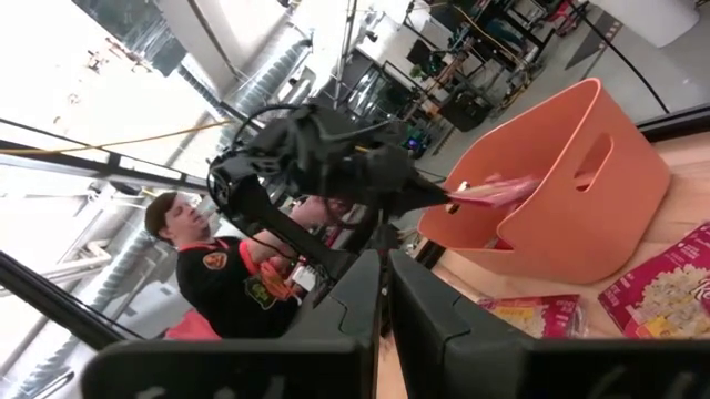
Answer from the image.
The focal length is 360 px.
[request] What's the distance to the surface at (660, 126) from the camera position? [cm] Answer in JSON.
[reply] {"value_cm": 38.7}
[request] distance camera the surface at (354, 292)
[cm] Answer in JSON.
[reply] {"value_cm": 7.6}
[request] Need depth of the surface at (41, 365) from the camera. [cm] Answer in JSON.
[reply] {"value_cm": 349.6}
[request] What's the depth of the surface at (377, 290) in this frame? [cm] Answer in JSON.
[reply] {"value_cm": 7.7}
